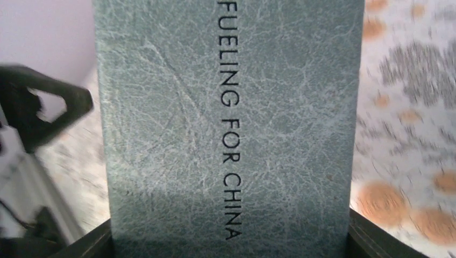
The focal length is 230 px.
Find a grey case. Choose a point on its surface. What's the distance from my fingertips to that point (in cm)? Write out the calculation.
Where the fingertips would meet: at (233, 213), depth ≈ 9.5 cm
Grey case: at (228, 74), depth ≈ 6.2 cm
Forward = object depth − fingertip depth = 6.2 − 9.5 = -3.3 cm
Right of the fingertips ≈ -0.2 cm
Down from the fingertips ≈ -4.9 cm
Distance = √(forward² + right² + down²) = √((-3.3)² + (-0.2)² + (-4.9)²) = 5.9 cm
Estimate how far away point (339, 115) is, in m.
0.064
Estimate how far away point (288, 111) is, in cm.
6.3
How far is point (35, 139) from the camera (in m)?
0.169
